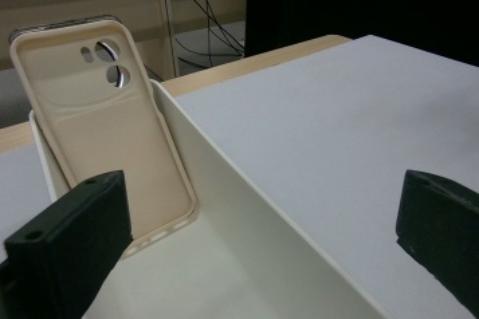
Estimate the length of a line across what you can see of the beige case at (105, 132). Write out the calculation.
True size ~ 17.1 cm
Edges: (63, 26), (149, 239)
Apparent size = sqrt((149 - 63)**2 + (239 - 26)**2) = 230 px
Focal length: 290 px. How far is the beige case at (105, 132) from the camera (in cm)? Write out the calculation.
Distance from the camera = focal length * true size / apparent size = 290 * 17.1 / 230 = 21.6 cm
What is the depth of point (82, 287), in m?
0.068
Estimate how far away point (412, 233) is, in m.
0.088
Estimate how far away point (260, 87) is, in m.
0.449
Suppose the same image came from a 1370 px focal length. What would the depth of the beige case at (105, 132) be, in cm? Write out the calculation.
Distance from the camera = focal length * true size / apparent size = 1370 * 17.1 / 230 = 101.9 cm
